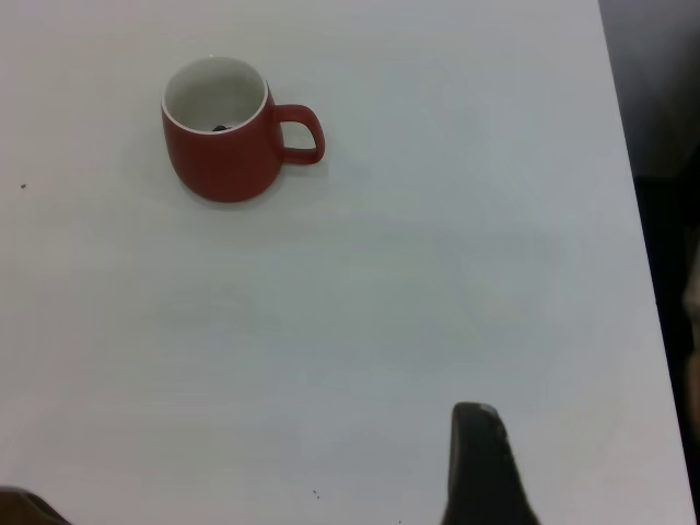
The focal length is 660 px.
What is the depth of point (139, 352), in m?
0.489
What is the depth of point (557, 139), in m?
0.595
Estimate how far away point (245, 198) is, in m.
0.551
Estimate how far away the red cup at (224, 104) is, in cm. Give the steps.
Real size ≈ 11.1 cm
Endpoints: (200, 60), (269, 186)
Size in pixels = √((269 − 200)² + (186 − 60)²) = 144 px
Distance from the camera = focal length × real size / size in pixels = 660 × 11.1 / 144 = 50.9 cm
